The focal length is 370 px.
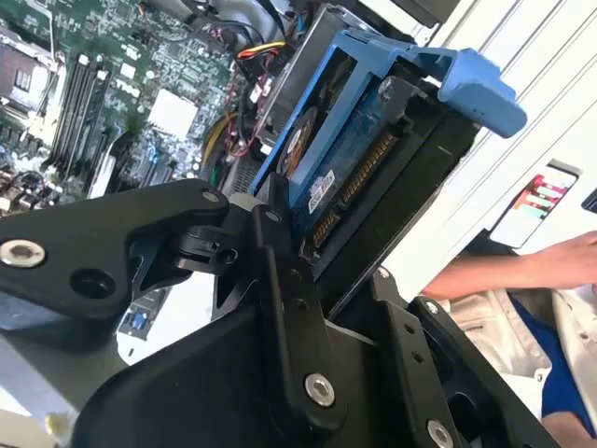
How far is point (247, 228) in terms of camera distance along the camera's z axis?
0.107 metres

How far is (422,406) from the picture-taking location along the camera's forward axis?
0.235 ft

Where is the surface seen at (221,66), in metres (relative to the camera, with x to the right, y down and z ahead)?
(-0.083, -0.170, 0.398)

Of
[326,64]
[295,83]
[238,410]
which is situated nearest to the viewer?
[238,410]

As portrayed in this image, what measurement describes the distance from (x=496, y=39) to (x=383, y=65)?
1.271ft

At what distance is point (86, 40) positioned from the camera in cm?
38.3

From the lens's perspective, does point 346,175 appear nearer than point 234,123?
Yes

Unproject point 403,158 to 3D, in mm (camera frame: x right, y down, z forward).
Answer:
(28, -18, 99)

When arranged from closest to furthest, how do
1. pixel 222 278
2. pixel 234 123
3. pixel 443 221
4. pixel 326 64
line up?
pixel 222 278 < pixel 326 64 < pixel 234 123 < pixel 443 221

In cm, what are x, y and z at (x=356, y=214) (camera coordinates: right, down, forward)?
(1.7, -0.3, 10.8)

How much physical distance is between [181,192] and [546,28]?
1.576 feet

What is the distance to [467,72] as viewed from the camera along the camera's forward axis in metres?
0.087

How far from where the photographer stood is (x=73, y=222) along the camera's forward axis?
0.240 feet

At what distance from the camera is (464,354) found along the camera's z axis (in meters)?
0.100

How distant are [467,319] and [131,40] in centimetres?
74.9

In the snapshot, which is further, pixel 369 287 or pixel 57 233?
pixel 369 287

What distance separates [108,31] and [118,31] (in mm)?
11

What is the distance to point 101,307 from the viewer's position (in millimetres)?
62

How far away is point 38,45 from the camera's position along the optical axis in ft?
1.253

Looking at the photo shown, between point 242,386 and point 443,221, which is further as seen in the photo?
point 443,221

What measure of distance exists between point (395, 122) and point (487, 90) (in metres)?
0.024

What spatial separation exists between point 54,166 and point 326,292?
18.02 inches

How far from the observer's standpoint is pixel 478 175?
49.5cm
